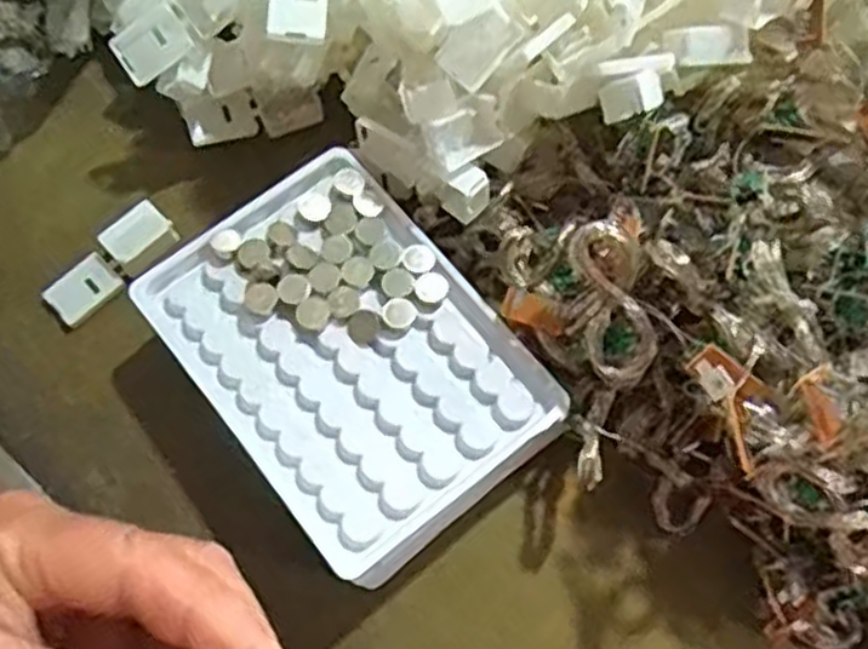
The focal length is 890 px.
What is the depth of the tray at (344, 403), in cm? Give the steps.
Opposite edges: (224, 219), (469, 509)
Real size ≈ 13.4 cm
Apparent size = √((469 - 224)² + (509 - 219)²) = 380 px
Depth = focal length × real size / apparent size = 890 × 13.4 / 380 = 31.4 cm
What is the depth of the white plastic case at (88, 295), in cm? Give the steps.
Opposite edges: (55, 313), (111, 265)
Real size ≈ 2.9 cm
Apparent size = √((111 - 55)² + (313 - 265)²) = 74 px
Depth = focal length × real size / apparent size = 890 × 2.9 / 74 = 34.9 cm
